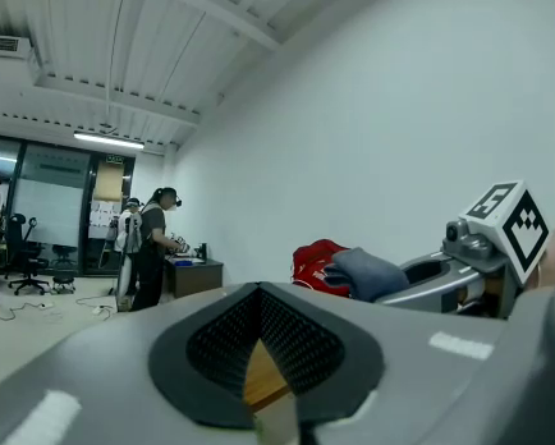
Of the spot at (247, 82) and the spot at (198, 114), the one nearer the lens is the spot at (247, 82).
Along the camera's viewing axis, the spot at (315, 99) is 116 centimetres out.
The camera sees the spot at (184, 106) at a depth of 241 centimetres.
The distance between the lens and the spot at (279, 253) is 138 centimetres.
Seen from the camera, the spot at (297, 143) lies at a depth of 128 centimetres.
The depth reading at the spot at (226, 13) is 95 centimetres.
